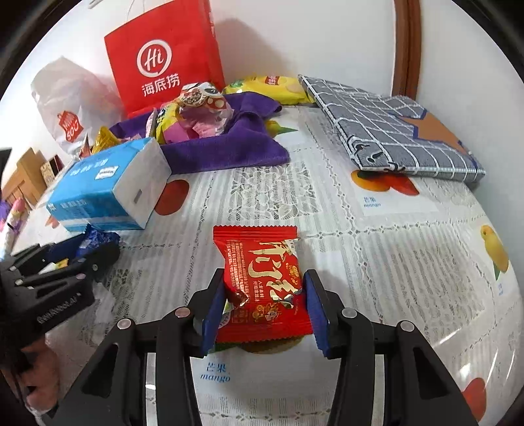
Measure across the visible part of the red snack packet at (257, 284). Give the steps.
True span ≈ 4.1 cm
Edge pixels: (225, 285), (302, 283)
Span in the image = √((302 − 225)² + (285 − 283)²) = 77 px
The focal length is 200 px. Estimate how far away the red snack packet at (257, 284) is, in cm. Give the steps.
Depth = focal length × true span / span in the image = 200 × 4.1 / 77 = 10.6 cm
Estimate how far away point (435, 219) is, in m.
0.14
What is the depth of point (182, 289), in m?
0.13
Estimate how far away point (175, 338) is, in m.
0.06
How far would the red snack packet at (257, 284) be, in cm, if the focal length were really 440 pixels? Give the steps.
Depth = focal length × true span / span in the image = 440 × 4.1 / 77 = 23.4 cm
